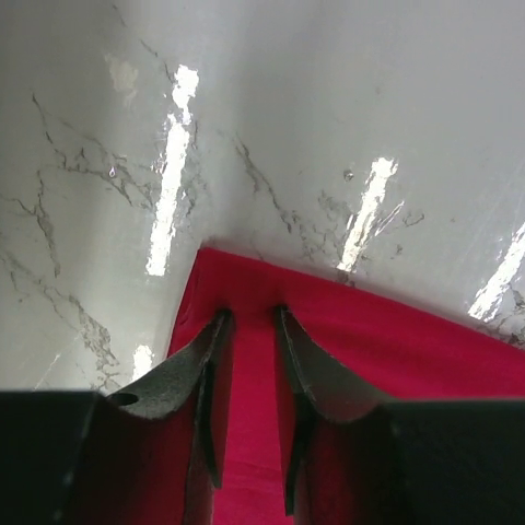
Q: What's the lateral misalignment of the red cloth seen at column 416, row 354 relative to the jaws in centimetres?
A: Right: 6.0 cm
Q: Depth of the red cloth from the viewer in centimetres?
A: Roughly 15.6 cm
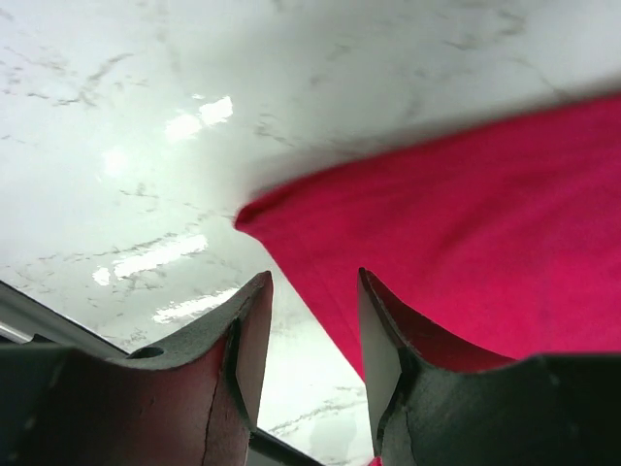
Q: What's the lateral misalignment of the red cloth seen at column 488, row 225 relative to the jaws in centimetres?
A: Right: 7.3 cm
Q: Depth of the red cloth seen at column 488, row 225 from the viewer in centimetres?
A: Roughly 15.7 cm
